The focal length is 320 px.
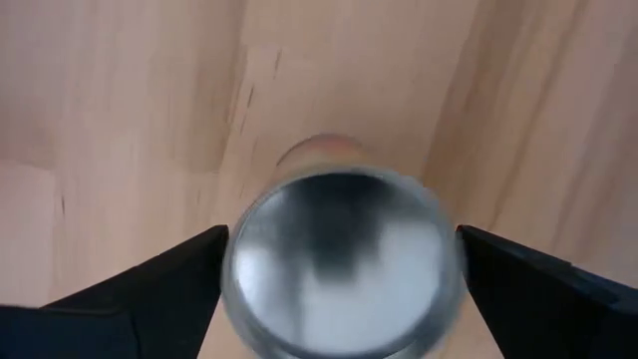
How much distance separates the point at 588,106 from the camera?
0.170m

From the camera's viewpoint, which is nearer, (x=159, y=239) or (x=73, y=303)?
(x=73, y=303)

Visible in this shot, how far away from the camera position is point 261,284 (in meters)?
0.087

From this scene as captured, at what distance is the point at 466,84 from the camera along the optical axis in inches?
6.59

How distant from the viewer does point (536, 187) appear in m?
0.180

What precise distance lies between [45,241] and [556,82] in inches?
11.69

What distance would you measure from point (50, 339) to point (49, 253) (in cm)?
19.1

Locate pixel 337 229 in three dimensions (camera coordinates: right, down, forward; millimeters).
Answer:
(5, 13, 86)

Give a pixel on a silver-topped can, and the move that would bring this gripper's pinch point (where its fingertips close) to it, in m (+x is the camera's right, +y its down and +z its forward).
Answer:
(339, 261), offset (-0.005, 0.003, -0.023)

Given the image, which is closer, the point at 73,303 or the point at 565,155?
the point at 73,303

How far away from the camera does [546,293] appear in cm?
7.0

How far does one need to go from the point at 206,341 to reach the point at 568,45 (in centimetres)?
26.3

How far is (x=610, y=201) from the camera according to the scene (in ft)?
0.595

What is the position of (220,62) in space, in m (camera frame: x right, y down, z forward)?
(-0.050, -0.061, 0.165)

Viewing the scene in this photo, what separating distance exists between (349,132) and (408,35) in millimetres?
56

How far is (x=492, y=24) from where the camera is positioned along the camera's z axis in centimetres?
16.1

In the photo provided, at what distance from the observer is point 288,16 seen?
0.160m

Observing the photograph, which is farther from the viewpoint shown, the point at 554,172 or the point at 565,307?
the point at 554,172
